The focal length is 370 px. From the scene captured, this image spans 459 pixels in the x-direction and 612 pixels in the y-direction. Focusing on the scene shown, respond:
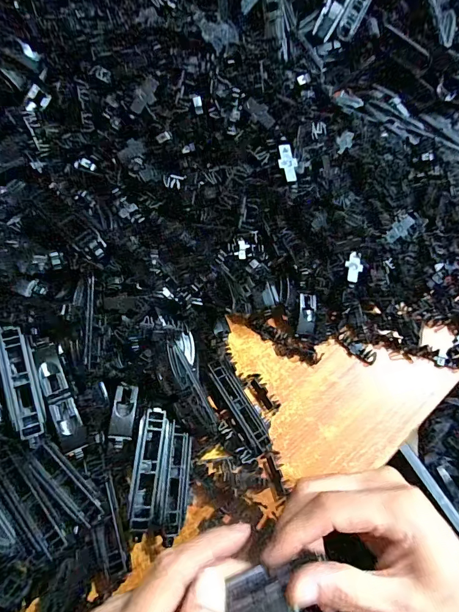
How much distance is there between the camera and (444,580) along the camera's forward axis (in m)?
0.17

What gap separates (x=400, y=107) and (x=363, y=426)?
1.170 feet

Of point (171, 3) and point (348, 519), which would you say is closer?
point (348, 519)

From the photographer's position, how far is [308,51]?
41.7 cm

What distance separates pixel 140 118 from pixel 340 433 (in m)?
0.28

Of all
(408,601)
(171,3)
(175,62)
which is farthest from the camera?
(171,3)

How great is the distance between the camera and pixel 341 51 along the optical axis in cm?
42.6

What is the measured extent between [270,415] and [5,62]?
35.3 cm

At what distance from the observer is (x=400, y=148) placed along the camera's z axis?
0.37 metres

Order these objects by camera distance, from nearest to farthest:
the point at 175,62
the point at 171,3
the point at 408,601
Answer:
1. the point at 408,601
2. the point at 175,62
3. the point at 171,3

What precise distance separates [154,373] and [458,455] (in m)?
0.76

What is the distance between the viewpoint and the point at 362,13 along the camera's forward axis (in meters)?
0.43

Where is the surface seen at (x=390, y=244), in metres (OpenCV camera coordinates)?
(0.137, -0.052, 0.315)

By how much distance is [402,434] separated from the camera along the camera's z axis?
280mm

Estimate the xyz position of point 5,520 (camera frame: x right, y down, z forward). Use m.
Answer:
(-0.136, 0.130, 0.225)

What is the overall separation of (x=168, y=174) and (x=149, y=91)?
0.189ft

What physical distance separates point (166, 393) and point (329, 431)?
0.421 feet

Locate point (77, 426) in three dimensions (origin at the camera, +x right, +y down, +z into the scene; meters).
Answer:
(-0.104, 0.082, 0.254)

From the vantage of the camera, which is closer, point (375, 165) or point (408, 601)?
point (408, 601)

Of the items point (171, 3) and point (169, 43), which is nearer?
point (169, 43)

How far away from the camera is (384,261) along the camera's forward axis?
1.020ft

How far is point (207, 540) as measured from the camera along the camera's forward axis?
174 millimetres

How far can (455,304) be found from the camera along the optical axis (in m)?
0.32
